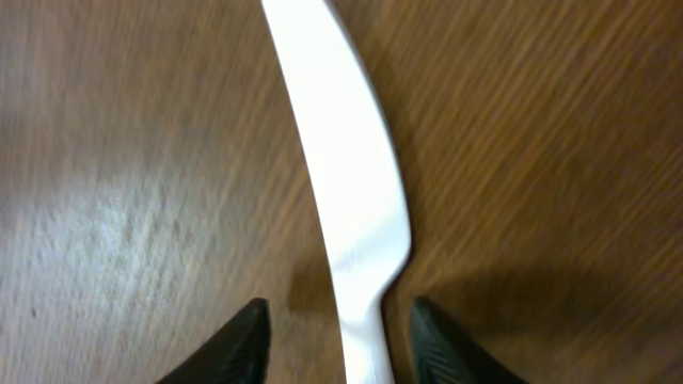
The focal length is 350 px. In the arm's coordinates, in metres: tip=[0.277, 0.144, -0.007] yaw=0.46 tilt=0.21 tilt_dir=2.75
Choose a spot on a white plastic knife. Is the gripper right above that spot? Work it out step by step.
White plastic knife: pixel (337, 112)
Going straight down, the gripper lands at: (341, 308)
Gap right in the picture ≈ -0.001 m
Gap up in the picture ≈ 0.054 m
Picture right, in the arm's axes = (cos(yaw), sin(yaw)) = (cos(0.46), sin(0.46)) = (0.896, 0.444)
Picture up, in the arm's axes = (-sin(yaw), cos(yaw)) = (-0.444, 0.896)
Move = gap right · picture right + gap up · picture up = -0.001 · (0.896, 0.444) + 0.054 · (-0.444, 0.896) = (-0.025, 0.048) m
Goal = tip + move = (0.277, 0.144) + (-0.025, 0.048) = (0.252, 0.192) m
Distance to move = √((-0.025)² + 0.048²) = 0.054 m
Lined up (within 0.02 m)? 0.054 ≥ 0.02, so no
